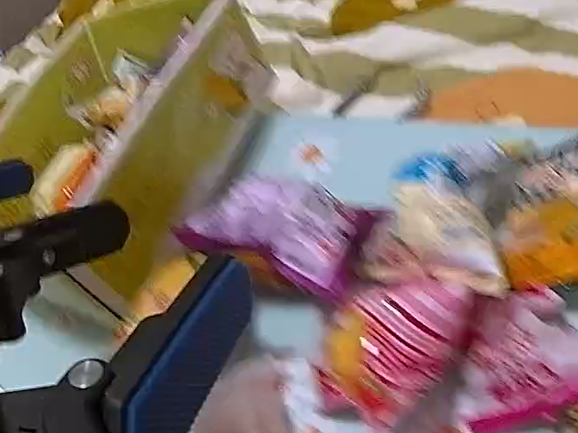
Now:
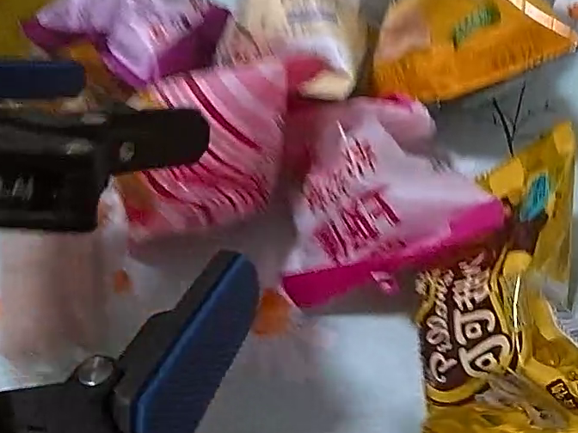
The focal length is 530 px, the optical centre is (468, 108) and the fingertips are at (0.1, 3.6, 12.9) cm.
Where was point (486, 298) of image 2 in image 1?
out of view
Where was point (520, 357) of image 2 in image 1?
out of view
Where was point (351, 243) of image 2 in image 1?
[522, 394]
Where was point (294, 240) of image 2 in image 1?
[461, 389]
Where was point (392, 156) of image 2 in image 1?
[545, 334]
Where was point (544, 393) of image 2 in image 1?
out of view
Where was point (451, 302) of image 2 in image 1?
out of view
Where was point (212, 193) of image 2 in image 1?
[421, 377]
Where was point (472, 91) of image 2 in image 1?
out of view
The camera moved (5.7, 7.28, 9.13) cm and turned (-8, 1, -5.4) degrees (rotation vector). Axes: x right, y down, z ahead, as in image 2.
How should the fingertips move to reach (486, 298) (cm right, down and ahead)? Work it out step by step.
In image 1: out of view, so can't triangulate
Estimated depth ≈ 16.1 cm
Right of the camera ≈ 0.6 cm
Down from the camera ≈ 6.0 cm
Offset = (right, down, depth) - fingertips = (0.6, 6.0, 16.1) - (0.1, 3.6, 12.9) = (0.5, 2.4, 3.2) cm
Between the fingers? no
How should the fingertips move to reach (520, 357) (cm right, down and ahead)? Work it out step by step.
In image 1: out of view, so can't triangulate
Estimated depth ≈ 14.3 cm
Right of the camera ≈ 1.5 cm
Down from the camera ≈ 7.3 cm
Offset = (right, down, depth) - fingertips = (1.5, 7.3, 14.3) - (0.1, 3.6, 12.9) = (1.4, 3.7, 1.4) cm
Between the fingers? no
